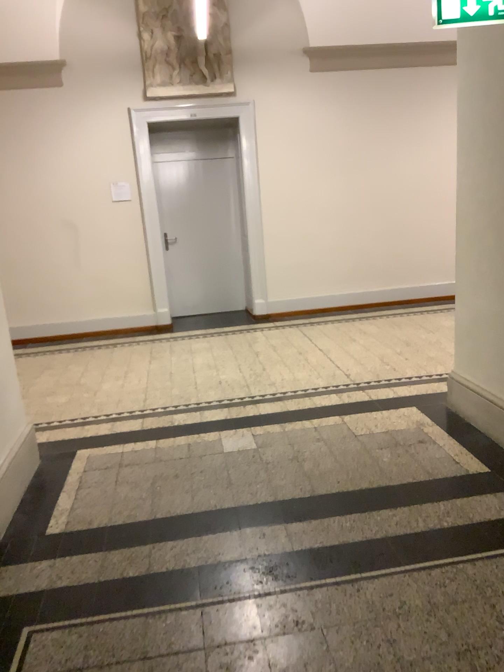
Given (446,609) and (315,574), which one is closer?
(446,609)

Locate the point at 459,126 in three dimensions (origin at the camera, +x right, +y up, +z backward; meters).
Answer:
(1.17, 1.14, -3.14)

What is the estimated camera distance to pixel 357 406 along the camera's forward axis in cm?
387

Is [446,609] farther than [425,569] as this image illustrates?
No

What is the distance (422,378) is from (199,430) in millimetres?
1793

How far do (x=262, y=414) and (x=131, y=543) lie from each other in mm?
1554

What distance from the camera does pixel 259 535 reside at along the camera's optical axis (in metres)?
2.47

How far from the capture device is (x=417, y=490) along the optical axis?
274 cm

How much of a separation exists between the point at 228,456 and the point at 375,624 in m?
1.47

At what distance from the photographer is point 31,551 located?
8.09 feet

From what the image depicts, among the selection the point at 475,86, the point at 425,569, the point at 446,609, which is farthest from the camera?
the point at 475,86

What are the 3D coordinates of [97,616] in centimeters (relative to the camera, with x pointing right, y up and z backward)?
(-56, -105, -204)

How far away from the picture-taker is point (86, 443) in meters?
3.57

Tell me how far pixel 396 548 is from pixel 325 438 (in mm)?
1131

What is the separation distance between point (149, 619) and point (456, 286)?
254 centimetres

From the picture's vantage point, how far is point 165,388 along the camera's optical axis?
14.9ft

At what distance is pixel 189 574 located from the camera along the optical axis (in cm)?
224

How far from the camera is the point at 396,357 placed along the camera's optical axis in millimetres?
4883

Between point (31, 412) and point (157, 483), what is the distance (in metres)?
1.67

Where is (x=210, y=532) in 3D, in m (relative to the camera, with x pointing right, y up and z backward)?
(-0.18, -0.92, -2.52)

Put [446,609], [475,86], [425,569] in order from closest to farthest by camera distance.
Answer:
[446,609], [425,569], [475,86]

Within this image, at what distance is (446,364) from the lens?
4.62 meters

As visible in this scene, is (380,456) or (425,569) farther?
(380,456)
